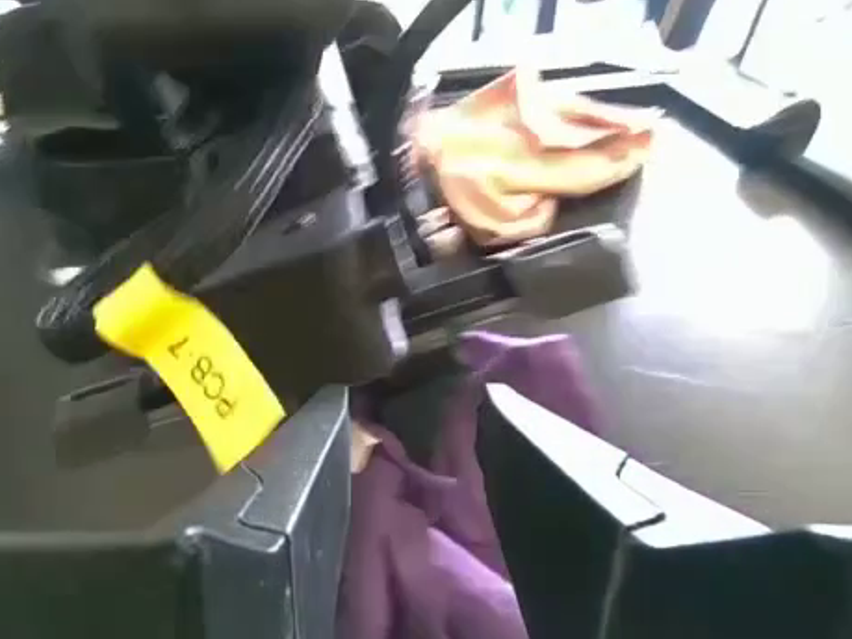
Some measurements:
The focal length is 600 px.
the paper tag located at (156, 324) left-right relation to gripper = left
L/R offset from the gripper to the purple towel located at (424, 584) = 0.007 metres right
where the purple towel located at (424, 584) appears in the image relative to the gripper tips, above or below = below
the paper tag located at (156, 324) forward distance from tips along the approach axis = 0.016 metres
